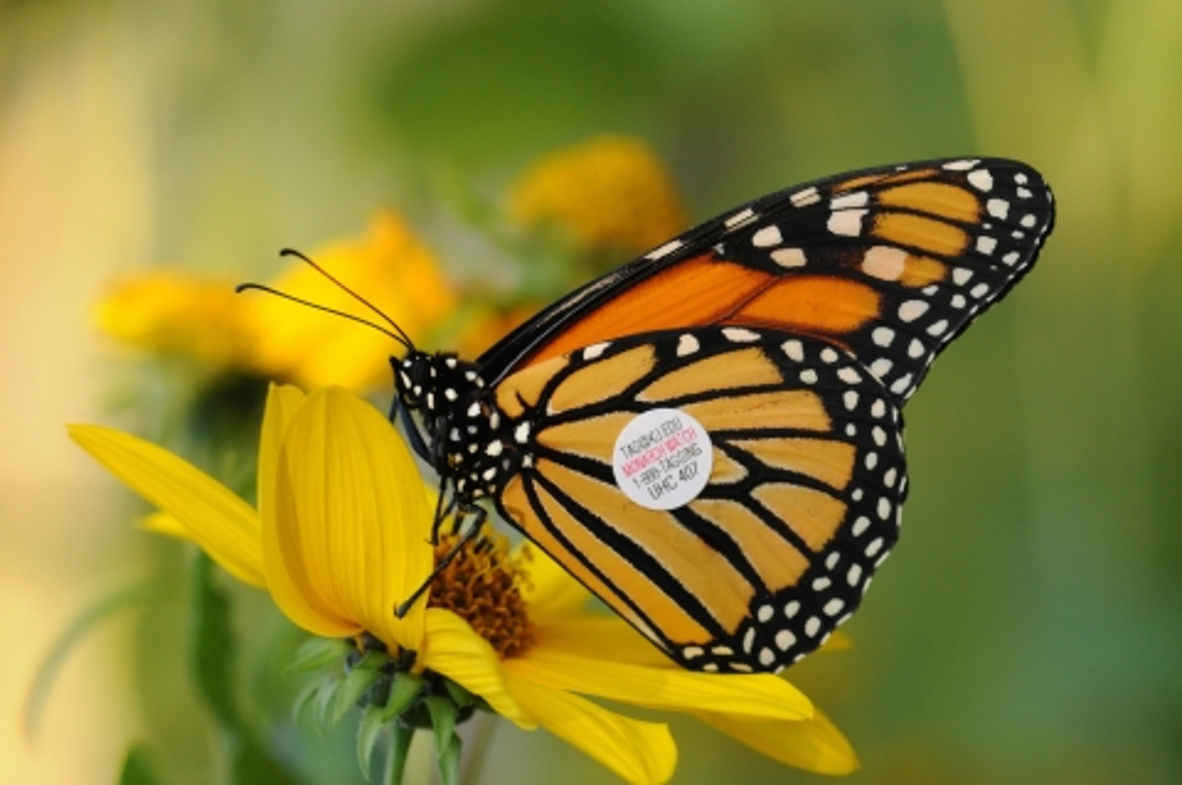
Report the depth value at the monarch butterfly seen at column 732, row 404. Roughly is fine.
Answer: 7 inches
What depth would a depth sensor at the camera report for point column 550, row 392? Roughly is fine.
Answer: 7 inches
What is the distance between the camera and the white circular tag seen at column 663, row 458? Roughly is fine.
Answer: 7 inches
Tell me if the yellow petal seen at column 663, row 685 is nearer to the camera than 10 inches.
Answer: Yes
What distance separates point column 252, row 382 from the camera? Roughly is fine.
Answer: 8 inches
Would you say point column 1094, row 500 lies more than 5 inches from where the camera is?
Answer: Yes
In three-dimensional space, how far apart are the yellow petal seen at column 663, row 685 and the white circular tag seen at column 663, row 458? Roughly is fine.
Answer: 1 inch
